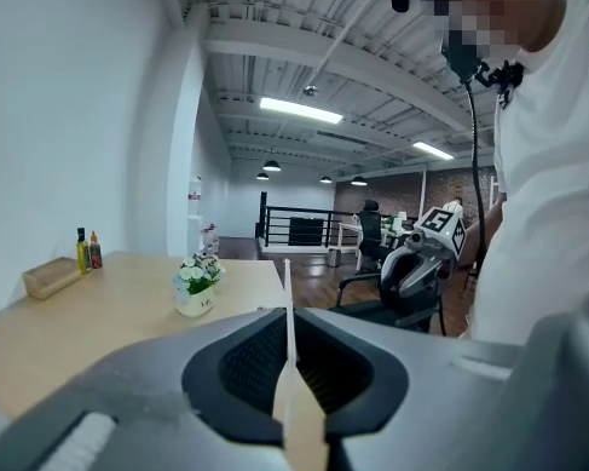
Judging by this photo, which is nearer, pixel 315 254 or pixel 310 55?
pixel 310 55

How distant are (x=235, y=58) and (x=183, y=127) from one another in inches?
55.08

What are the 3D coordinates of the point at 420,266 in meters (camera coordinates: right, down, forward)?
(0.211, 0.056, 0.279)

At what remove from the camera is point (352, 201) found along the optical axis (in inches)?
189.03

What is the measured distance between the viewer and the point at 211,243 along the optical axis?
2873 millimetres

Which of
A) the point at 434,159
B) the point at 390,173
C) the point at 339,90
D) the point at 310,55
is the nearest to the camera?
the point at 310,55

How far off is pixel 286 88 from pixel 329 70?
1.06 m

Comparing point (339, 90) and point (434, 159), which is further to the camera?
point (434, 159)

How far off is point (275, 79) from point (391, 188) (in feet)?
12.91

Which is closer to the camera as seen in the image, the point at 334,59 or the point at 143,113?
the point at 143,113

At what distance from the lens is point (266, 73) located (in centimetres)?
186.6

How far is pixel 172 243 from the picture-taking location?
4.058ft

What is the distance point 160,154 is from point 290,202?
372.7cm

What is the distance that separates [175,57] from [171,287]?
1622 millimetres

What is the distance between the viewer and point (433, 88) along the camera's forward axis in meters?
1.60

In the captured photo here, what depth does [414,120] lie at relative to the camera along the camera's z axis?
250.9 cm

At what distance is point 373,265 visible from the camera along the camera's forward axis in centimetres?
288.1

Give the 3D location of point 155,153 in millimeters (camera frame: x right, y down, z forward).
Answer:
(-967, -555, 988)

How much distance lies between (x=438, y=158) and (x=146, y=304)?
5.09 meters

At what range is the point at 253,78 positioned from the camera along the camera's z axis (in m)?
1.97

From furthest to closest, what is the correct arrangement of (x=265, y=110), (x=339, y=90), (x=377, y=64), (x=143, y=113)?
(x=265, y=110) > (x=339, y=90) > (x=377, y=64) > (x=143, y=113)

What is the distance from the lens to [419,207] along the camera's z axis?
391.0 centimetres

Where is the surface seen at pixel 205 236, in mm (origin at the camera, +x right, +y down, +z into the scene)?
(-1389, 40, 2661)
